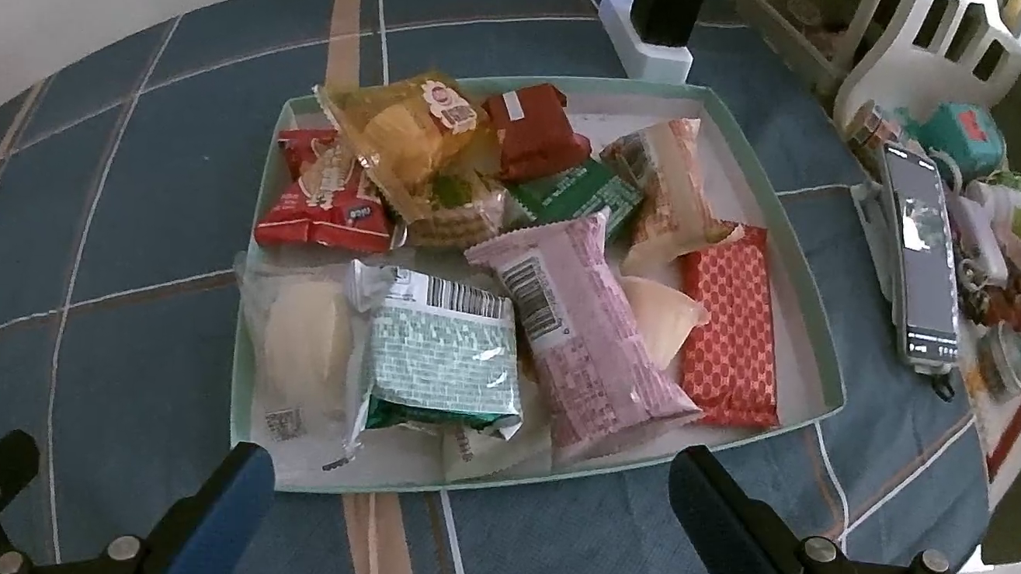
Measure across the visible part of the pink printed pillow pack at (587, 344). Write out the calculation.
True size ≈ 9.3 cm
Opposite edges: (533, 227), (628, 433)
Size in pixels = sqrt((628 - 533)^2 + (433 - 227)^2) = 227 px
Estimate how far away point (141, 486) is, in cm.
19.5
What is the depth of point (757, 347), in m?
0.22
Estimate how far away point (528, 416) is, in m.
0.20
